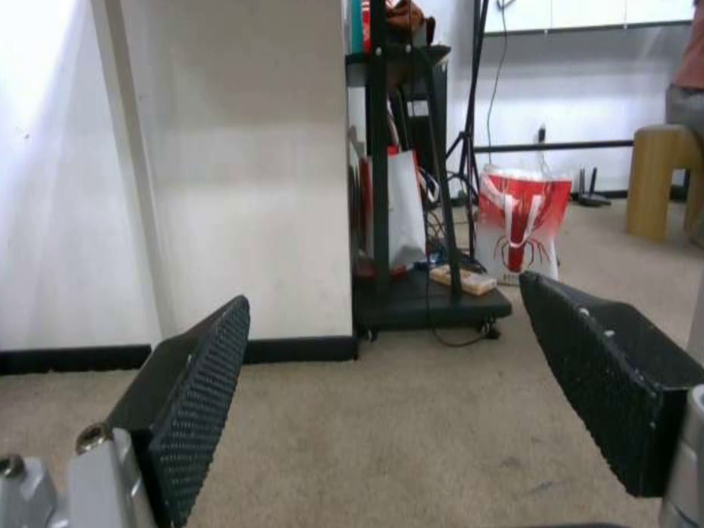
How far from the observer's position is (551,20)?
2430mm

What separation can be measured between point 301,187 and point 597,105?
9.604 ft

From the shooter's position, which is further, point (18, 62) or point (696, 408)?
point (18, 62)

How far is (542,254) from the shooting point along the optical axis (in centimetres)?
127.3

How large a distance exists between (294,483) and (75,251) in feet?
2.393

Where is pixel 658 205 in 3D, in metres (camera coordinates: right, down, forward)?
(1.485, -0.214, 1.792)

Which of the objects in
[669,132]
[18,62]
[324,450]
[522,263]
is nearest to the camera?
[324,450]

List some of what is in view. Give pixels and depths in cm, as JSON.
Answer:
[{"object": "black cart", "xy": [413, 297], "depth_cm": 106.3}, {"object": "small bag", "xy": [523, 228], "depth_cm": 127.6}]

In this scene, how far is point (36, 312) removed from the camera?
947 mm

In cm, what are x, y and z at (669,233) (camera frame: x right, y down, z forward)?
(167.5, -12.1, 195.1)

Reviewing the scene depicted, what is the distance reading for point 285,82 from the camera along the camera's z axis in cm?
82.1

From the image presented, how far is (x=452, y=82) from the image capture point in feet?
8.954

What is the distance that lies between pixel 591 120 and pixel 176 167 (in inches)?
122.11

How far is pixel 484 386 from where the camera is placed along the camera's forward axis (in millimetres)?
811

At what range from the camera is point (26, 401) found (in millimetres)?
849

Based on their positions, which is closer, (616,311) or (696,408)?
(696,408)

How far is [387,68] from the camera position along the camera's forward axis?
1027 mm

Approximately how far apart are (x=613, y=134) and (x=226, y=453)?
333.5 centimetres
